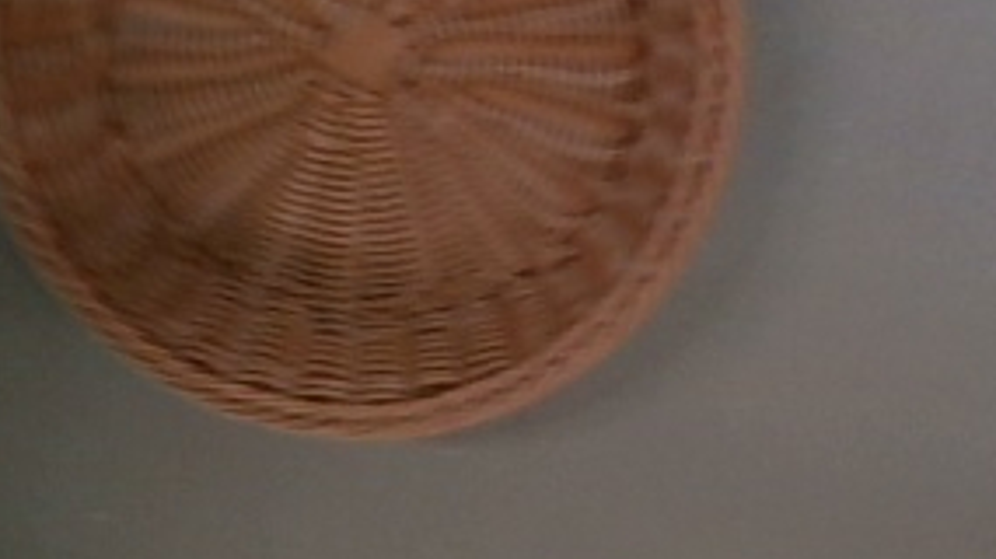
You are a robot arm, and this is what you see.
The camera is 21.8 in above the tabletop.
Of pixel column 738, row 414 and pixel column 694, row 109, pixel column 738, row 414 is lower.
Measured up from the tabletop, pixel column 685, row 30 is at 1.4 in.
